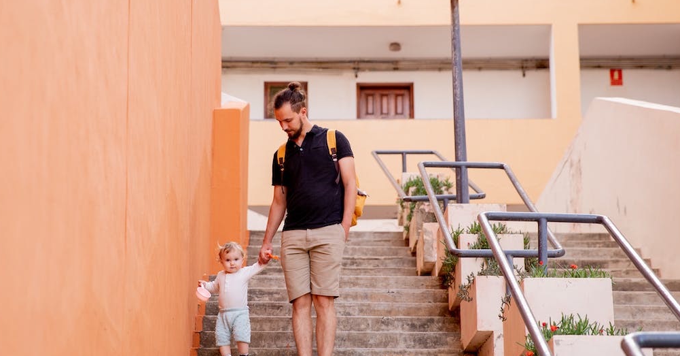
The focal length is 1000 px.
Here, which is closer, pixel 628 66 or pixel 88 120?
pixel 88 120

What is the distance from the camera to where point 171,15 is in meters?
6.00

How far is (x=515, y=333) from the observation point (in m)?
5.50

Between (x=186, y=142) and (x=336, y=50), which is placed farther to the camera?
(x=336, y=50)

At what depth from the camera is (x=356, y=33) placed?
1733 centimetres

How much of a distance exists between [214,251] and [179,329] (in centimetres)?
238

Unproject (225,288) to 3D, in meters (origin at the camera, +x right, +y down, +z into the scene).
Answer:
(-0.73, 0.70, 6.41)

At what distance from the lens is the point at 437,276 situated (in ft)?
26.6

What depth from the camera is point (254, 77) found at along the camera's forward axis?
18.6 metres

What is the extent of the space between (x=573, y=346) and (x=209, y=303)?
3.48 meters

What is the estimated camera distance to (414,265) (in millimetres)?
8978

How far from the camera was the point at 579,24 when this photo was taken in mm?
16924

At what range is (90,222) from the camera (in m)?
3.73

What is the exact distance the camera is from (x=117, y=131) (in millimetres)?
4245

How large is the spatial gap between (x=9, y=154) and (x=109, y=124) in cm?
133

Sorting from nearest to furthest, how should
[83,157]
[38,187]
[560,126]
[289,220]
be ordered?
[38,187] → [83,157] → [289,220] → [560,126]

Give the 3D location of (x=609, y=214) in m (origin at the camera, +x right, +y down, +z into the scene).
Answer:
(2.97, 0.40, 11.07)

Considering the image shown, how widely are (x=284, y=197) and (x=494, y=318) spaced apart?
4.94 ft

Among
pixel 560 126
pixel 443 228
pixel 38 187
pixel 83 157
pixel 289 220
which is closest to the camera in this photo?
pixel 38 187

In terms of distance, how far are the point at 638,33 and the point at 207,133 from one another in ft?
36.6

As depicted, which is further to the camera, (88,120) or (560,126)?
(560,126)

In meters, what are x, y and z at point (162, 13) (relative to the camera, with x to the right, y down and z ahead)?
(-0.99, -0.91, 5.58)

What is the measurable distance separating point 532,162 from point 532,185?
40 centimetres
